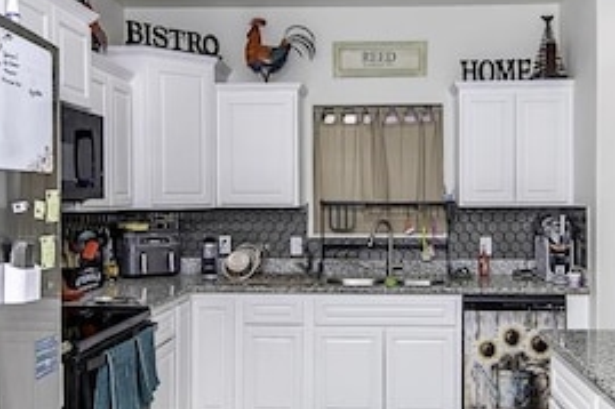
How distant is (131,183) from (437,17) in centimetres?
232

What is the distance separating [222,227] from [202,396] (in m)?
1.21

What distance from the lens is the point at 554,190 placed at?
4.27m

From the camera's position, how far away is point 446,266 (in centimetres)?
462

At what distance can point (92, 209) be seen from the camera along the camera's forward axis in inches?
145

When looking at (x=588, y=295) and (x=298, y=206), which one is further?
(x=298, y=206)

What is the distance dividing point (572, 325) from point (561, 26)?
6.54 feet

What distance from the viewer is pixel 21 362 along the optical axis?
1.72 metres

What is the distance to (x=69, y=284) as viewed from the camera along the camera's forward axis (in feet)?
12.1

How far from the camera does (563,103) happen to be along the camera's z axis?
13.9 ft

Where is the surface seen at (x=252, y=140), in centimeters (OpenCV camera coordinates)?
(-34, -42, 455)

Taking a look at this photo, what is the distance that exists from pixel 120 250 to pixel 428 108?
2.23 m

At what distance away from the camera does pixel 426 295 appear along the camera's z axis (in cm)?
403

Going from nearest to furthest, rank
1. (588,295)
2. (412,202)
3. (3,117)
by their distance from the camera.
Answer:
(3,117) → (588,295) → (412,202)

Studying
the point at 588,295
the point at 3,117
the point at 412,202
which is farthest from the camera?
the point at 412,202

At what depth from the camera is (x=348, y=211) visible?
15.5ft

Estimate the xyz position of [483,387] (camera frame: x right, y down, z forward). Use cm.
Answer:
(106, 109, 399)

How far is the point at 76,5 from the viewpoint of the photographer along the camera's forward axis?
10.6 ft

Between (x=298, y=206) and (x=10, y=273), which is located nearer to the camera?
(x=10, y=273)

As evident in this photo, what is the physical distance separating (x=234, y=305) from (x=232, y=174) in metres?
0.90

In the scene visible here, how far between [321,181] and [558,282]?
171cm

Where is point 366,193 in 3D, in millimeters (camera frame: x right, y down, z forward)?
(426, -78, 4676)
